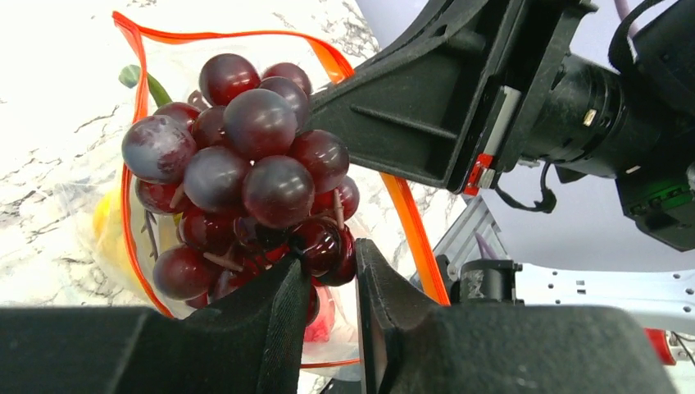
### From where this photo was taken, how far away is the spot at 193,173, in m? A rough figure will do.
0.11 metres

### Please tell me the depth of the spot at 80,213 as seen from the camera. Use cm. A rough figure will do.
29 centimetres

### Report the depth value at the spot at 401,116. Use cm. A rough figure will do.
16 centimetres

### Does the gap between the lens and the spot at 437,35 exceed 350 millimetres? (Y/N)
N

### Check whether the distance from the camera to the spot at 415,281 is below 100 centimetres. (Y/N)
Y

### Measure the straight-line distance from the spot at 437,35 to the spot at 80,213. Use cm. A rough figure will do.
30 centimetres

